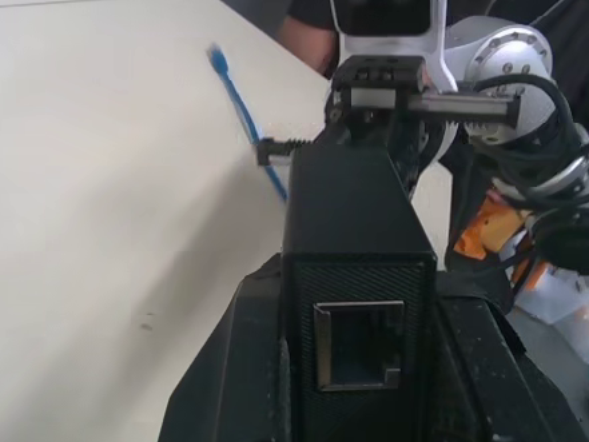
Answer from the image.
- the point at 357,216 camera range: 8.0 cm.
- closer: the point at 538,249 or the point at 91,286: The point at 91,286.
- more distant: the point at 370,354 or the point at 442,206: The point at 442,206.
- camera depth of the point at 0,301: 22.0 cm.
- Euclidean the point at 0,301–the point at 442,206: 47.9 cm.
